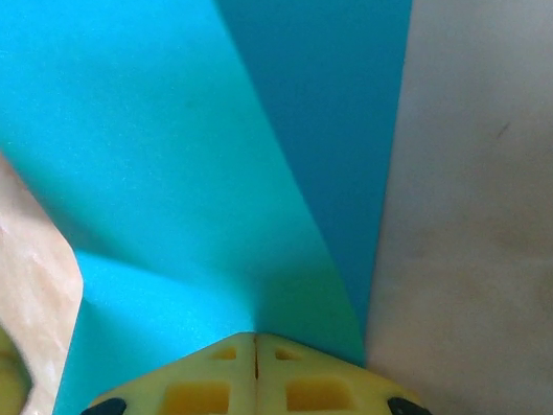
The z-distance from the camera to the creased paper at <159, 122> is 82 mm.
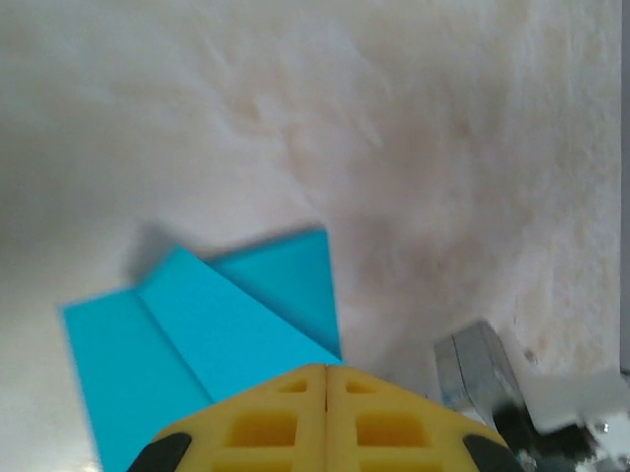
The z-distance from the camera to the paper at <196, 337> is 141 mm.
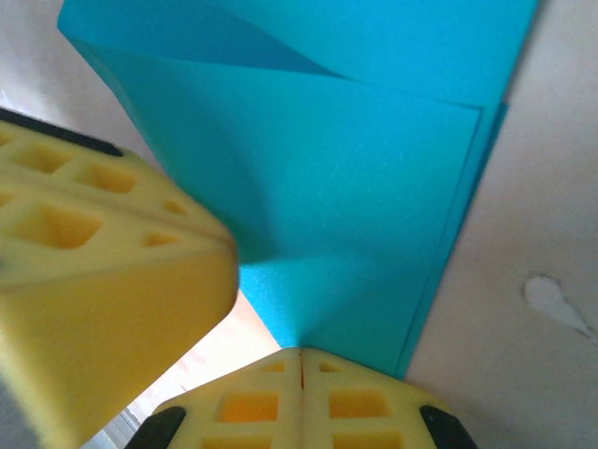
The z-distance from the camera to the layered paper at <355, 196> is 63 mm.
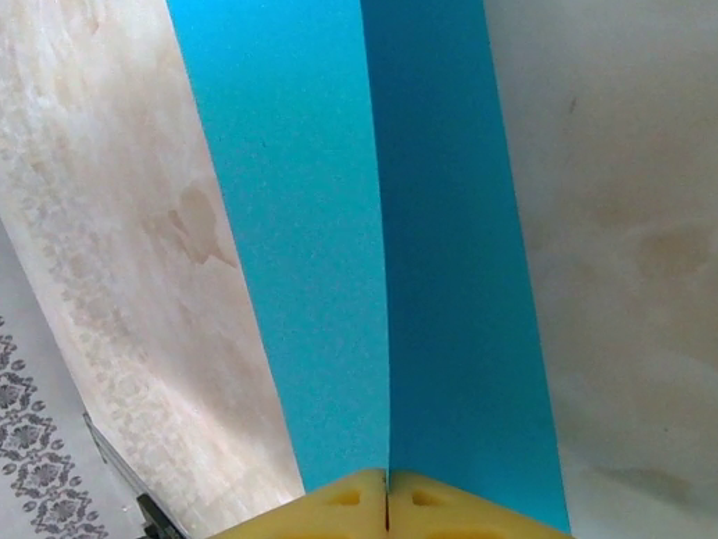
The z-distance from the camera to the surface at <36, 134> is 321 mm.
